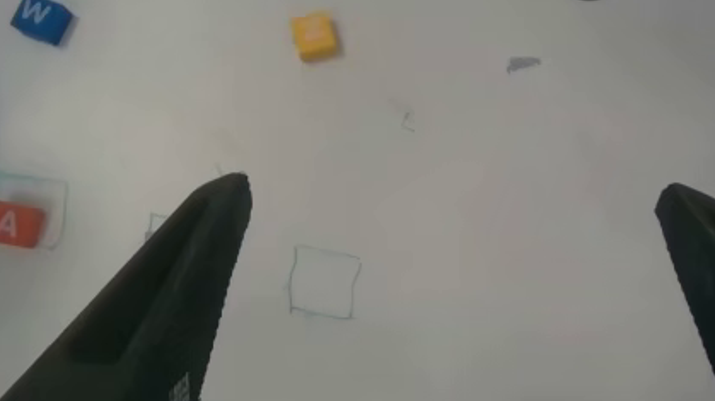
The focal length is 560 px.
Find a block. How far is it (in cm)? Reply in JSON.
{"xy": [41, 19], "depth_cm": 41.3}
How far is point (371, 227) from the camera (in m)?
0.422
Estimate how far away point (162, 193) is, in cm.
41.6
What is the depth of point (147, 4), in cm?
43.6
